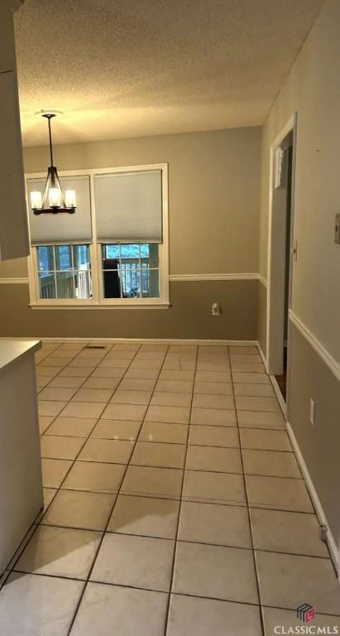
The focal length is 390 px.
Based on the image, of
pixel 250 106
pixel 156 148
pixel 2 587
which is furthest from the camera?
pixel 156 148

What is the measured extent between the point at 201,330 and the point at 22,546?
10.9ft

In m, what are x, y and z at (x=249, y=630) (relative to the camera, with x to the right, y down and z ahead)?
(0.27, 1.07, 1.34)

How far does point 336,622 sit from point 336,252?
138 cm

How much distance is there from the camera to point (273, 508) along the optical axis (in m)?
1.94

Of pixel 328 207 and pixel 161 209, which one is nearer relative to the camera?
pixel 328 207

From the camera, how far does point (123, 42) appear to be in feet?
7.38

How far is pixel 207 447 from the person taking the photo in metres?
2.51

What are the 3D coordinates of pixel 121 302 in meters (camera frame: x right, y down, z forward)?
(-0.61, -0.19, 4.87)

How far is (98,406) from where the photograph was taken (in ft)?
10.4

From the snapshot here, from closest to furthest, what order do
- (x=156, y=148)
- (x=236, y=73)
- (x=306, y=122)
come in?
(x=306, y=122) → (x=236, y=73) → (x=156, y=148)

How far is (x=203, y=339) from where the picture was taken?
15.7 feet

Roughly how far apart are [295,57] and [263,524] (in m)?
2.72

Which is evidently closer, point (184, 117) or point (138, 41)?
point (138, 41)

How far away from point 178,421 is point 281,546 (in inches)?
50.3

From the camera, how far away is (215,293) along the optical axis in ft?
15.3

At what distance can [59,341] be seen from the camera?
5055 mm

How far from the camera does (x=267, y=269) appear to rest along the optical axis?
3.79 m

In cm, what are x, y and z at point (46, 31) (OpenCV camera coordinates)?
(-66, -154, 210)

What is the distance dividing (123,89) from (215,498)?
2.90m

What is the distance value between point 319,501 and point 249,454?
0.58 metres

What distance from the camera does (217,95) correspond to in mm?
3193

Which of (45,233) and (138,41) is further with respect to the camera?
(45,233)
